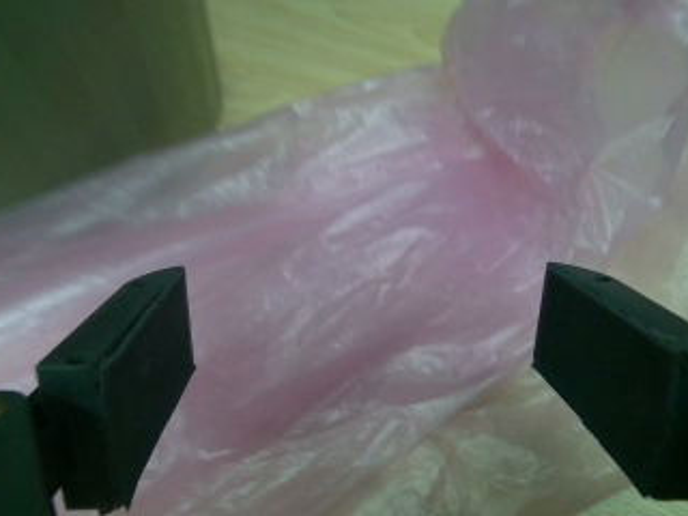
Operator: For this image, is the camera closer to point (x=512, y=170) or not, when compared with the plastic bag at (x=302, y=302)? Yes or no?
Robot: no
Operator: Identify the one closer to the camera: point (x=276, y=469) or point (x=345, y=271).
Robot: That's point (x=276, y=469).
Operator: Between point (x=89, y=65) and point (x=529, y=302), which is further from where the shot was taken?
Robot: That would be point (x=529, y=302).
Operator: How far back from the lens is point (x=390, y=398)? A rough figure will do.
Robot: 0.12 m from the camera.
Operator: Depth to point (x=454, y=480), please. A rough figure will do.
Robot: Approximately 0.11 m.
